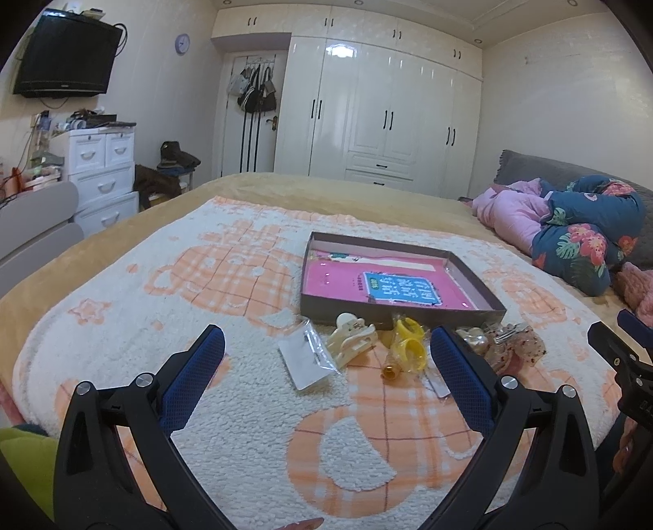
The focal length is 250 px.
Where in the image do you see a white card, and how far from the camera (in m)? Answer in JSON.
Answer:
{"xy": [304, 359], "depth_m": 0.216}

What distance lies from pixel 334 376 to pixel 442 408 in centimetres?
10.9

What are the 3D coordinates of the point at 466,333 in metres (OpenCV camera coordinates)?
(0.171, 0.090, 0.264)

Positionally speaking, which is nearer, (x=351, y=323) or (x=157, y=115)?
(x=351, y=323)

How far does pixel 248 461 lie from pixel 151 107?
245.4cm

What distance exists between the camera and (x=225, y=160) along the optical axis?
10.060 feet

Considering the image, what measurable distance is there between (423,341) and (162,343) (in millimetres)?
287

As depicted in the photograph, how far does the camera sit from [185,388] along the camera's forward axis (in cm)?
6.6

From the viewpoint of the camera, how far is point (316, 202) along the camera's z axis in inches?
35.68

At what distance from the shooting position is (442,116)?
2.361 meters

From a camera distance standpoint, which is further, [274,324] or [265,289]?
[265,289]

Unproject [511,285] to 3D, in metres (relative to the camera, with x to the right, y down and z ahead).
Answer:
(0.420, 0.057, 0.456)

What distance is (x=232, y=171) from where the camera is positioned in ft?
10.272

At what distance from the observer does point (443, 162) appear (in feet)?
8.476

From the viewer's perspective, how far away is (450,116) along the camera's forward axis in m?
2.355

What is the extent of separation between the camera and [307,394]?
19.4cm

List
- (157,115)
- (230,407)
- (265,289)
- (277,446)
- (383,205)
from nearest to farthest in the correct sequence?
(277,446), (230,407), (265,289), (383,205), (157,115)

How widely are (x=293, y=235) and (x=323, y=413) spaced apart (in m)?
0.420

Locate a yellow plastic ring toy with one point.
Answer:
(410, 347)

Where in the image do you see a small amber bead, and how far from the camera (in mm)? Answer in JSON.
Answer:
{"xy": [391, 372], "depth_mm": 216}
